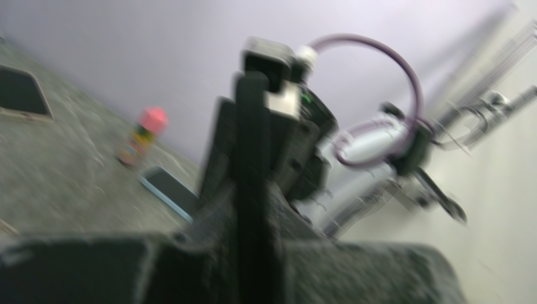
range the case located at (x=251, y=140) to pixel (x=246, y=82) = 1.9 cm.
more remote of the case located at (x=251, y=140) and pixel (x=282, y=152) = Pixel (x=282, y=152).
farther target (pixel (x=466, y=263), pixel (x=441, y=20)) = Pixel (x=466, y=263).
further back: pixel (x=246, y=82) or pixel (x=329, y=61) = Pixel (x=329, y=61).
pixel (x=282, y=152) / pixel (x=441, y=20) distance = 71.3 cm.
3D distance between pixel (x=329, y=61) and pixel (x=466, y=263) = 121.1 cm.
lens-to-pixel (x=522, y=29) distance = 73.6 cm.
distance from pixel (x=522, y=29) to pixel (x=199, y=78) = 87.5 cm.
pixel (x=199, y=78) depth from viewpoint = 69.6 cm.
